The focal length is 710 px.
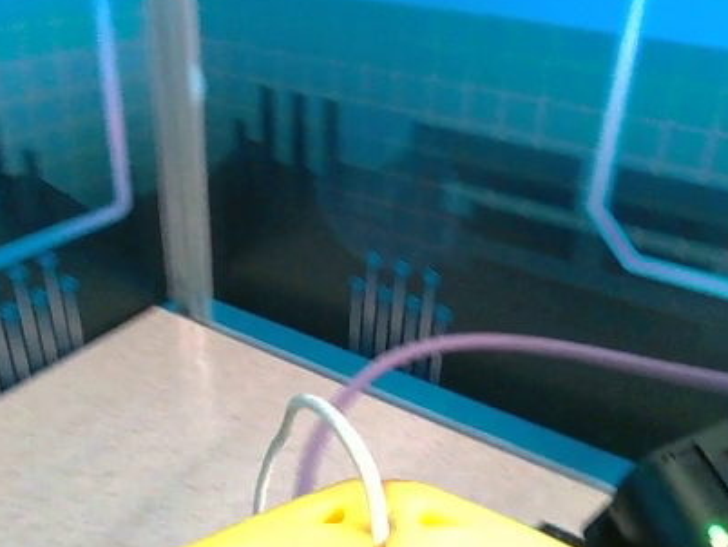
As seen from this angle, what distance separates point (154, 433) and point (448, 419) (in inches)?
12.14

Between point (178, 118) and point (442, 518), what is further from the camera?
point (178, 118)

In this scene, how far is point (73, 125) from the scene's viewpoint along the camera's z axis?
0.751m

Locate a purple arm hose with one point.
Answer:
(607,357)

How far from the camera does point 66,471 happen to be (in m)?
0.664

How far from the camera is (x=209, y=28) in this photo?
2.604ft

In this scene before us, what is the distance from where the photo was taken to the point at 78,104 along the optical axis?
747 millimetres

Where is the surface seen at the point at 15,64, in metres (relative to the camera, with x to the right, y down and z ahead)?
(-0.336, -0.201, 0.674)

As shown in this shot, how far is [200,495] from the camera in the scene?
25.45 inches

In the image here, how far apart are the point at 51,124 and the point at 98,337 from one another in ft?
0.882

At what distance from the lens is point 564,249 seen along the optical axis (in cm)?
67.4

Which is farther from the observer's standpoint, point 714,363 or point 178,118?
point 178,118

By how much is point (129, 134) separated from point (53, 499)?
40.7cm

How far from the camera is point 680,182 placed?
595 millimetres

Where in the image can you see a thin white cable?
[359,453]

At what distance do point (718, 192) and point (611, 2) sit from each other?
181 millimetres

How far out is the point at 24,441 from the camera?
69.8 cm

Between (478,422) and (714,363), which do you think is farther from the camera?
(478,422)

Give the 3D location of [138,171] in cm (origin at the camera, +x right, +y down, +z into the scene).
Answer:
(-27.0, -12.3, 84.4)
